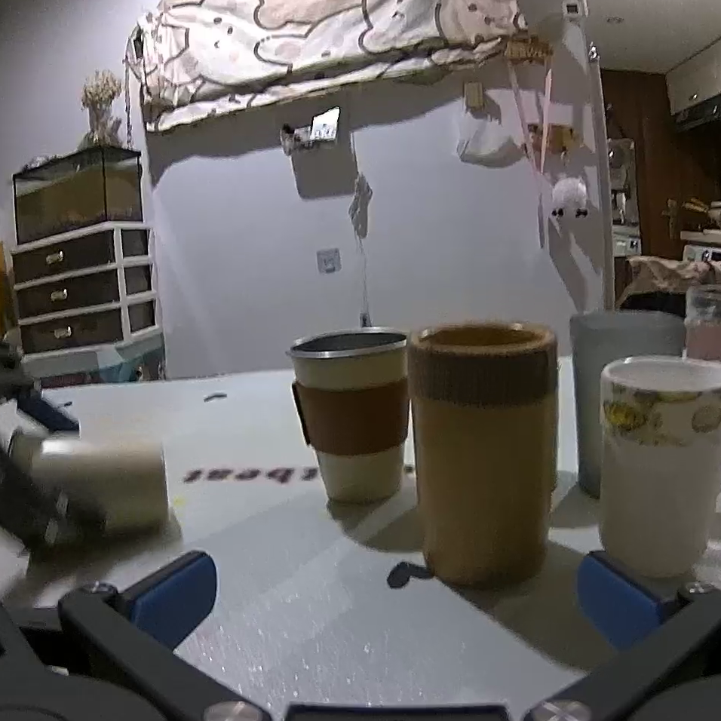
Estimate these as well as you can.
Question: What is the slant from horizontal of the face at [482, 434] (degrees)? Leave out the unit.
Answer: 88

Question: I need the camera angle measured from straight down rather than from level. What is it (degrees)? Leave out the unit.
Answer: 77

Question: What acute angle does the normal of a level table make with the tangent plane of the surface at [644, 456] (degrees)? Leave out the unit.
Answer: 8

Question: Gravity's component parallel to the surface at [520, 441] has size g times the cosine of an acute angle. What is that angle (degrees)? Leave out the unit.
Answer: 2

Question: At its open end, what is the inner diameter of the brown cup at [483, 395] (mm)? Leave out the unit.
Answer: 62

